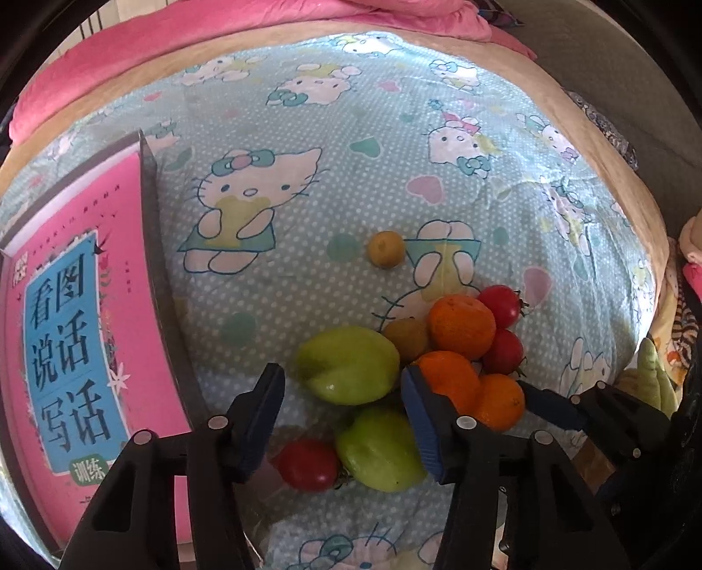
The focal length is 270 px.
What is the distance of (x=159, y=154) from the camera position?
0.573 feet

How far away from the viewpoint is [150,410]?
112 millimetres

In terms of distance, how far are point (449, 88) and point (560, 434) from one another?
16.56 inches

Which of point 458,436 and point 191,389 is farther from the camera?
point 191,389

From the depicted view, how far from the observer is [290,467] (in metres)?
0.111

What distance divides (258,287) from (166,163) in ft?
0.497

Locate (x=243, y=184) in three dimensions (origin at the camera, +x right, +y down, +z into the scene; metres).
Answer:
(-0.074, -0.084, 0.173)

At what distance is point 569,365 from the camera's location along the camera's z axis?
15.2 cm

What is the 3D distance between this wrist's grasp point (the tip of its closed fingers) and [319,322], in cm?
3.4

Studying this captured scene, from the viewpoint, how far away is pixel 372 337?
0.126 meters

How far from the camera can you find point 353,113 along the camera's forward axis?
216mm

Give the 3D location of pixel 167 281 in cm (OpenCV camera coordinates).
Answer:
(-10.7, -1.1, 13.7)

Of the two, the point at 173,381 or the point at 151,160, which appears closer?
the point at 173,381

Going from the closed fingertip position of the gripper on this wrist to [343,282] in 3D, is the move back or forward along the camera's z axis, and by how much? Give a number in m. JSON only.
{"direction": "forward", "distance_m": 0.031}

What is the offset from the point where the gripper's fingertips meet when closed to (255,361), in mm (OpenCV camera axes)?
(-48, -2, 7)

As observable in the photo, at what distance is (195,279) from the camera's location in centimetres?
14.5

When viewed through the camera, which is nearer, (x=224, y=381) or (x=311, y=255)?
(x=224, y=381)

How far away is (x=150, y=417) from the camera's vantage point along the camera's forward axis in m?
0.111

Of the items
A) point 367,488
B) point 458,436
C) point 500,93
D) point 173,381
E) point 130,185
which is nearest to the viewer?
point 458,436

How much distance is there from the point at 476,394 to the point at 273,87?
33.6 centimetres

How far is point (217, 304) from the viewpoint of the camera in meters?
0.143

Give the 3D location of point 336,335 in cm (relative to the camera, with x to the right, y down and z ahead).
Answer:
(-0.4, 1.6, 12.6)

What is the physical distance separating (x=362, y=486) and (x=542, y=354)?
0.503 ft

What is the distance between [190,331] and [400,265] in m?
0.136

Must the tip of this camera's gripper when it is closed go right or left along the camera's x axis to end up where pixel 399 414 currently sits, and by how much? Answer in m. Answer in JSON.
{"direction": "right", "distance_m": 0.026}

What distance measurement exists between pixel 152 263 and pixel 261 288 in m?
0.066

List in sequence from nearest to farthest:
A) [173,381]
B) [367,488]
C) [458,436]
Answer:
[458,436] < [173,381] < [367,488]
